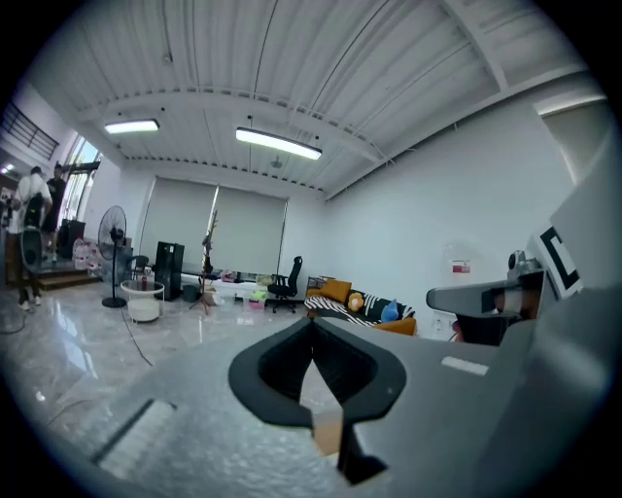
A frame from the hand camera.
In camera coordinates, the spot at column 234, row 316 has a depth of 7.0 ft.
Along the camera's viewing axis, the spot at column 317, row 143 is 6.7 ft out.
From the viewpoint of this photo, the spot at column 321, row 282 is 10.1 ft away.
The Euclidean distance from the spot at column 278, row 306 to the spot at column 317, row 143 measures 10.3 ft.
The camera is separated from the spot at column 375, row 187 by 7.5 ft.
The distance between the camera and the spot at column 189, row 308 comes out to 6.4 ft.
